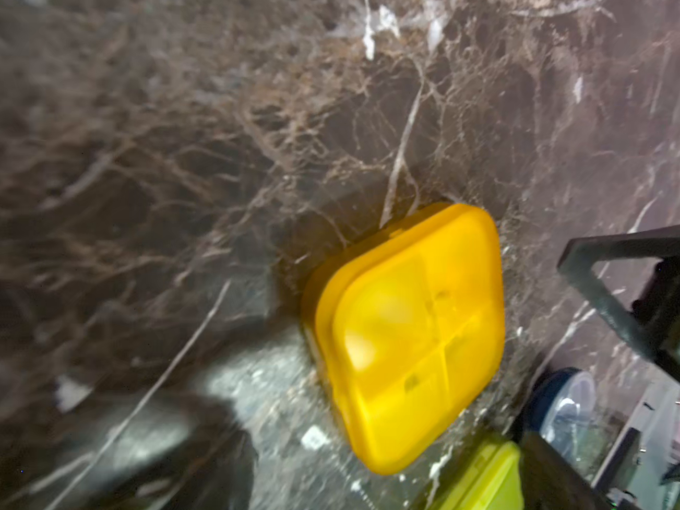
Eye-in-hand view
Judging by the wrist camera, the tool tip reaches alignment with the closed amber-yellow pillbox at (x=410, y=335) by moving up.
